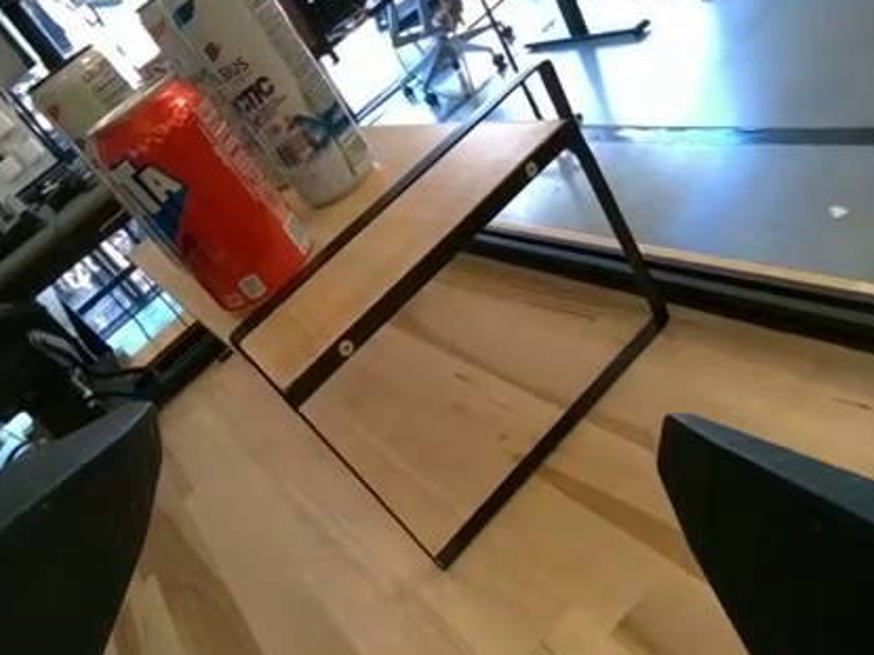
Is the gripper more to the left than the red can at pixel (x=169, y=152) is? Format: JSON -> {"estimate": false}
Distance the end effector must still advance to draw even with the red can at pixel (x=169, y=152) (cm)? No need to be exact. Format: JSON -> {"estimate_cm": 24}
